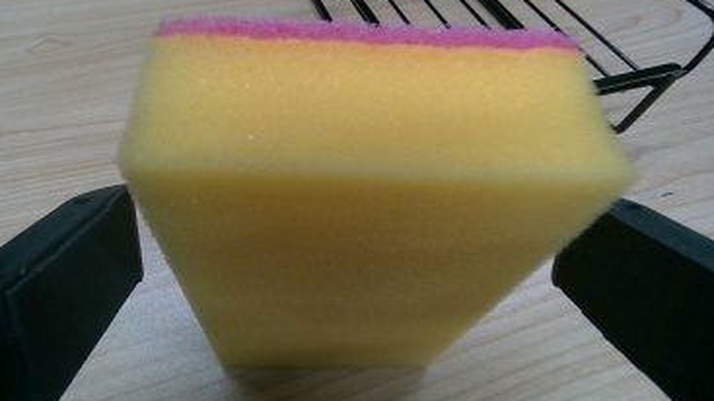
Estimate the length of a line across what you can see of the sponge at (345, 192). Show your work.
Physical size ≈ 6.6 cm
Endpoints: (131, 192), (623, 192)
Size in pixels = 623 − 131 = 492 px
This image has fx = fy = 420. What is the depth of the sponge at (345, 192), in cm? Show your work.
Distance = focal length × physical size ÷ size in pixels = 420 × 6.6 ÷ 492 = 5.6 cm
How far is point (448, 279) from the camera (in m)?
0.081
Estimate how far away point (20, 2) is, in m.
0.251
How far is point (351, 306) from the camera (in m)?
0.093
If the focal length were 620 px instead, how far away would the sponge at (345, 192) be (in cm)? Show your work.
Distance = focal length × physical size ÷ size in pixels = 620 × 6.6 ÷ 492 = 8.3 cm
